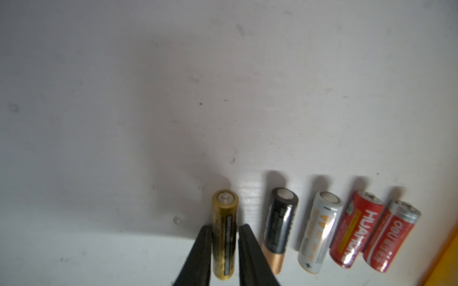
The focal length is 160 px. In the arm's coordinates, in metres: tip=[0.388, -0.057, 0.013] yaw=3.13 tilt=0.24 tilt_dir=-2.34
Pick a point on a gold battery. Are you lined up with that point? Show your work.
Gold battery: pixel (225, 222)
Spot straight below the gripper: (227, 231)
Offset right in the image ~ -0.003 m
Offset up in the image ~ 0.016 m
Image right, in the arm's axes = (cos(yaw), sin(yaw)) = (cos(3.13), sin(3.13)) = (-1.000, 0.012)
Image up, in the arm's axes = (-sin(yaw), cos(yaw)) = (-0.012, -1.000)
Move = offset right * image right + offset up * image up = -0.003 * (-1.000, 0.012) + 0.016 * (-0.012, -1.000) = (0.003, -0.016) m
Goal = tip + move = (0.388, -0.057) + (0.003, -0.016) = (0.391, -0.073) m
Length of the move = sqrt(0.003**2 + (-0.016)**2) = 0.016 m
Lined up (within 0.02 m)? 0.016 < 0.02, so yes
